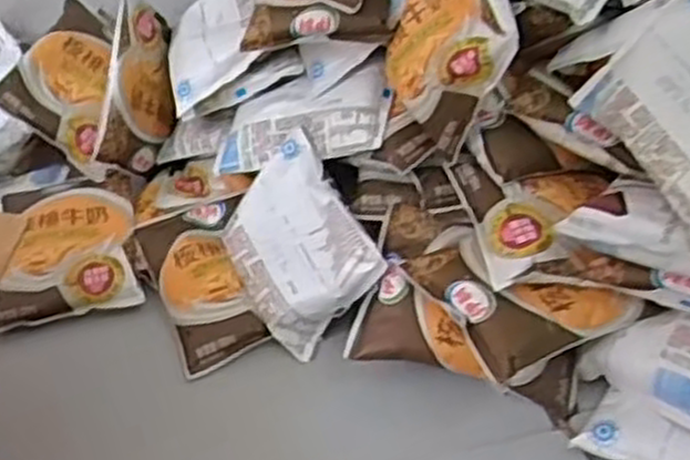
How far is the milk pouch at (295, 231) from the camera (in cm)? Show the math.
Opposite edges: (298, 129), (303, 362)
True size ≈ 14.5 cm
Size in the image = √((303 − 298)² + (362 − 129)²) = 233 px
Focal length ≈ 870 px
Distance = focal length × true size ÷ size in the image = 870 × 14.5 ÷ 233 = 54.1 cm
